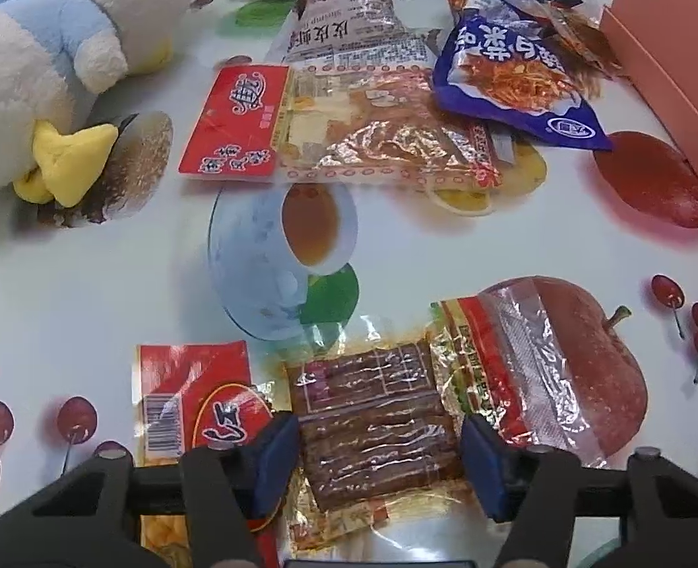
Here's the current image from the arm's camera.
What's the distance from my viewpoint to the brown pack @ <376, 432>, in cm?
It's about 15.8 cm away.
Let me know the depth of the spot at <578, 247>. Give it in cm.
Somewhere near 21.3 cm.
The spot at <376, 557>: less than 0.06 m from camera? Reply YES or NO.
NO
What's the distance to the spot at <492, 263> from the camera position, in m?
I'd estimate 0.208 m.
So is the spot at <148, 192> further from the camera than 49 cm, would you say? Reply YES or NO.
NO
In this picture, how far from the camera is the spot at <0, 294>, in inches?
I'd estimate 7.9 in.
